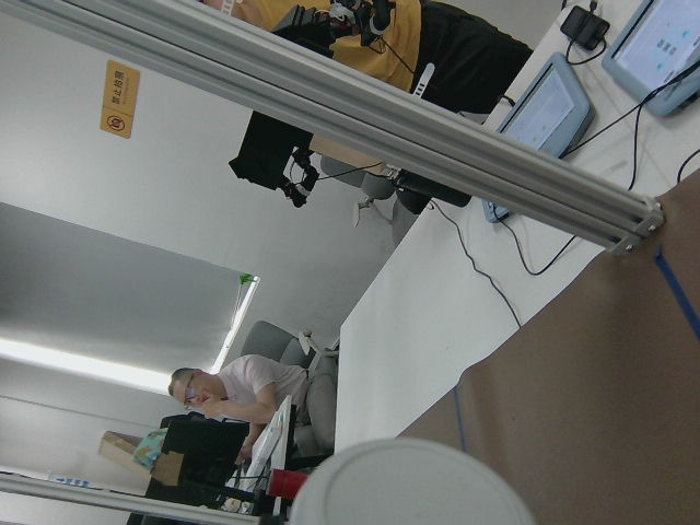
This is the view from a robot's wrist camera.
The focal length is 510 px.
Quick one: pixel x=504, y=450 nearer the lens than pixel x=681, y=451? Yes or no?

no

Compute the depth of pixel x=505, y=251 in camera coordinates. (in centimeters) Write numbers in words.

one hundred one centimetres

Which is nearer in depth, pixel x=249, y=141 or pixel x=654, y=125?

pixel x=654, y=125

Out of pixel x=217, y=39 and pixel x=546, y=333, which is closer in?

pixel x=217, y=39

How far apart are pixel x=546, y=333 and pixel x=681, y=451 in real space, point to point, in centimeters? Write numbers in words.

twenty-three centimetres

